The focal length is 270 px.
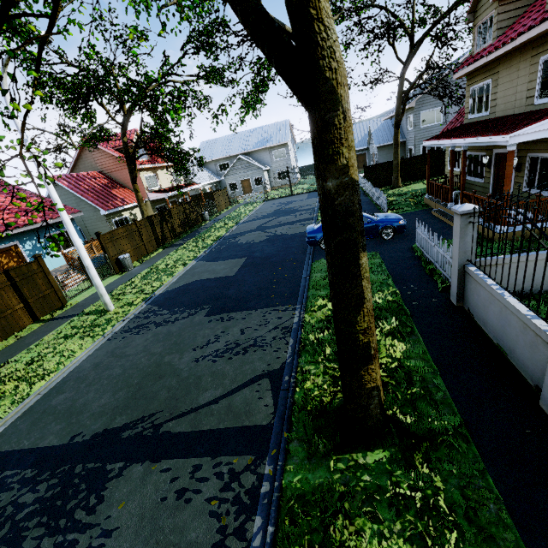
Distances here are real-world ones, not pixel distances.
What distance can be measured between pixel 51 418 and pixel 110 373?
1.48 metres

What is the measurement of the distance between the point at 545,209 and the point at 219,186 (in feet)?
134

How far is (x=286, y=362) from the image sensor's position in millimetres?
6555

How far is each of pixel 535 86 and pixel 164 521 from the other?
1574 cm

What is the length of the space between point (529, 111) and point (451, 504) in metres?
12.9

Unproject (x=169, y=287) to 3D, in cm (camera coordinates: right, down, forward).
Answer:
(-499, 63, 1304)

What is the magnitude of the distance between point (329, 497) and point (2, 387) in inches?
374

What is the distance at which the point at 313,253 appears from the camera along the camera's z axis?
43.0ft

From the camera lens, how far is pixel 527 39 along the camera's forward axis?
357 inches

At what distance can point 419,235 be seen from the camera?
10.1 meters

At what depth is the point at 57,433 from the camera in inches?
234

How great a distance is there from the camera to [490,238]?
9.87 metres

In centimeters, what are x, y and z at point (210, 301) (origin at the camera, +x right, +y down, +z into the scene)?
(-245, 107, 1051)

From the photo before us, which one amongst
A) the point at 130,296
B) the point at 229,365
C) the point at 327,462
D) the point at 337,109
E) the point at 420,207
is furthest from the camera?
the point at 420,207

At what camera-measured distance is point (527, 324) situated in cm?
449

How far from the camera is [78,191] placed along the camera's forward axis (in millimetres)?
21578

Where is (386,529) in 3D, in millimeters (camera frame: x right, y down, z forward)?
(1352, 3068, 3289)

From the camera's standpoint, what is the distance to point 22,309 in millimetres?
11500

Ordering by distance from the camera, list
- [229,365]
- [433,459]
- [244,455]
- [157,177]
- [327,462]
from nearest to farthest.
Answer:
[433,459] → [327,462] → [244,455] → [229,365] → [157,177]

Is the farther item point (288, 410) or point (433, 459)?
point (288, 410)

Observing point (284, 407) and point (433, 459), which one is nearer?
point (433, 459)

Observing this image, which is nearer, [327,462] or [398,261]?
[327,462]

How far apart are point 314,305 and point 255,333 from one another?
6.76ft
